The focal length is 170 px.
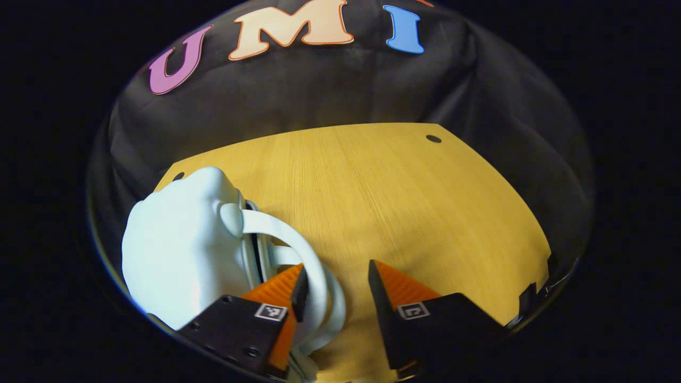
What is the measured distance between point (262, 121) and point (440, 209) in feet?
1.85

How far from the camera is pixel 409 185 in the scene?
0.33 meters

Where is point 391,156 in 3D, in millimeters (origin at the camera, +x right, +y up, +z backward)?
(125, 106, -396)

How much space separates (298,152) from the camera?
41.9cm

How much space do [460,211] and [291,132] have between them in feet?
1.76

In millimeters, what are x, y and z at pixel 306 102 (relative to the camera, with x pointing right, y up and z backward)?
(-105, 324, -452)

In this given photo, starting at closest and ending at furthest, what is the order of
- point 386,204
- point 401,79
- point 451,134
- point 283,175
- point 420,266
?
point 420,266 < point 386,204 < point 283,175 < point 401,79 < point 451,134

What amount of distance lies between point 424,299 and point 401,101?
649 millimetres

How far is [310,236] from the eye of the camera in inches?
9.91

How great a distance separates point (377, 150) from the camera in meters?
0.41

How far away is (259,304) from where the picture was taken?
0.07 m

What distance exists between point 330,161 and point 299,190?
115mm

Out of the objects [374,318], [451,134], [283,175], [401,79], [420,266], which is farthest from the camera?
[451,134]

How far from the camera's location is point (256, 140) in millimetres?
489

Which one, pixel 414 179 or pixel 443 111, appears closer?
pixel 414 179

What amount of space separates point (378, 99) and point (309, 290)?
1.996 feet

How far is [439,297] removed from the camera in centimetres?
6.8

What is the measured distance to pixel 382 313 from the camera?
0.262 feet

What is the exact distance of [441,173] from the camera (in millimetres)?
349

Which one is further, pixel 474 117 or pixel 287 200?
pixel 474 117

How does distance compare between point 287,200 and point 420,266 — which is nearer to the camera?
point 420,266

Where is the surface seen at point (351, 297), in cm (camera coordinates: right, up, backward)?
(1.4, -15.1, -18.4)

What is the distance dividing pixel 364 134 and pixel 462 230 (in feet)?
1.29
